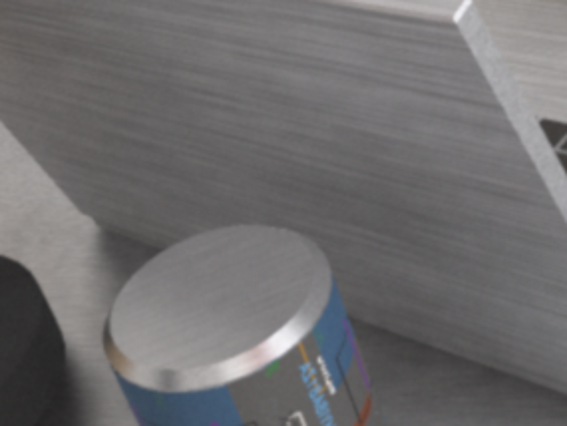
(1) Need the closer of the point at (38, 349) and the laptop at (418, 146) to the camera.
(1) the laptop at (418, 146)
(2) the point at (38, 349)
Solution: (1) the laptop at (418, 146)
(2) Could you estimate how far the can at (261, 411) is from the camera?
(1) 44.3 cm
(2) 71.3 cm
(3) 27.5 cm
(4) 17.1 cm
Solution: (1) 44.3 cm
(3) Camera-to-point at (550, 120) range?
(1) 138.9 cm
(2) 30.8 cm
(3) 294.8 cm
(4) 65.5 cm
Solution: (4) 65.5 cm
